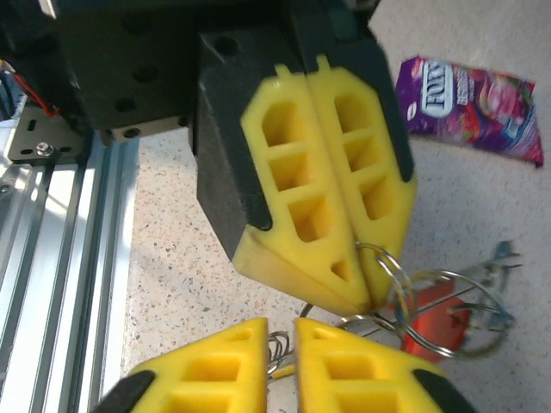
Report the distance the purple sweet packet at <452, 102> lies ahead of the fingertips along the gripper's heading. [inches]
12.5
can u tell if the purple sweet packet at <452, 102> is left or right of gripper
right
